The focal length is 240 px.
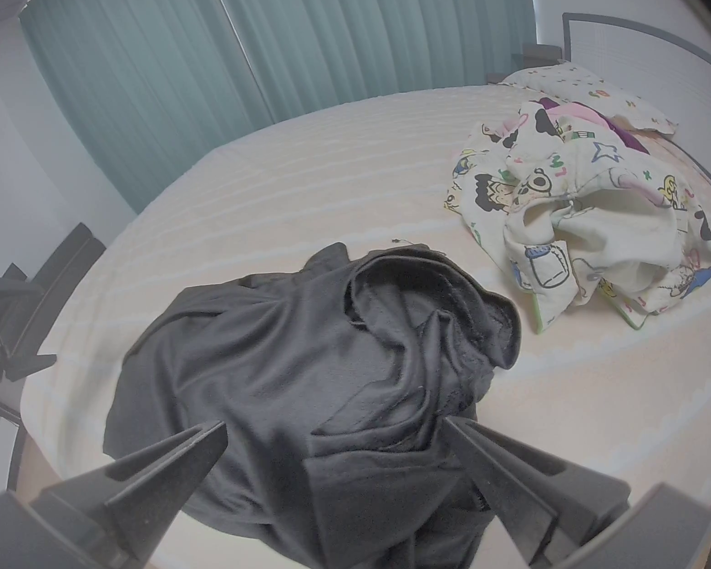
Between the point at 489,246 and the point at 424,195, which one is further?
the point at 424,195

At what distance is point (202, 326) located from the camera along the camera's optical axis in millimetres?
159

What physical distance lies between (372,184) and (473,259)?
18.9 centimetres

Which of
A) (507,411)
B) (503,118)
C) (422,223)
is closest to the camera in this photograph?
(507,411)

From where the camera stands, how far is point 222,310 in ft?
0.563

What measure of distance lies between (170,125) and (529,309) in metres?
2.122

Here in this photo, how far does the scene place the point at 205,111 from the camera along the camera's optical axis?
1195mm

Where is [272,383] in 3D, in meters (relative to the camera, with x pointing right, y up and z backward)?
(-0.051, -0.062, -0.134)

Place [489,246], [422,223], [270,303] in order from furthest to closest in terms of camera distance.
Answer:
[422,223]
[489,246]
[270,303]

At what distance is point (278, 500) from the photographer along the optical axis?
8.9 centimetres

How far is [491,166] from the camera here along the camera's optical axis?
21.6cm

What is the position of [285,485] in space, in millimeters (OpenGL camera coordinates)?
(-35, -106, -95)

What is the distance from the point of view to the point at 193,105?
3.753 feet

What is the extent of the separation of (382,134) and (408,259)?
0.480 metres

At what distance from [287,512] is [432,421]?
9.0 cm

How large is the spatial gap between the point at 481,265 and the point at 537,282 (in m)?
0.067

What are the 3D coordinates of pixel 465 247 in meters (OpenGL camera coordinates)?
(0.102, 0.035, -0.210)

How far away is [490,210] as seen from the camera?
203mm

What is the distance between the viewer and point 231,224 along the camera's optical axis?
34.0 cm

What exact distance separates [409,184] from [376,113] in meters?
0.548

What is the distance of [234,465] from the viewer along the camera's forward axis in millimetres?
102

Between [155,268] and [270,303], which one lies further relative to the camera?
[155,268]

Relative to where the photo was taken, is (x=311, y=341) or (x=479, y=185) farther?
(x=479, y=185)
